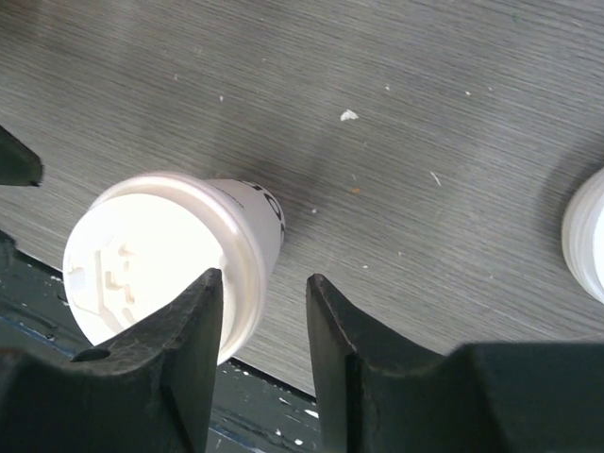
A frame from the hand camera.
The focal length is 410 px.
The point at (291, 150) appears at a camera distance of 0.264 m.
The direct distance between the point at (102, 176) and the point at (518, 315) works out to 0.297 m.
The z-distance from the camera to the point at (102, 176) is 0.290 m.
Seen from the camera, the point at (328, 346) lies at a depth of 0.092 m.
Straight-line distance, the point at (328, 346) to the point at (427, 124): 0.190 m.
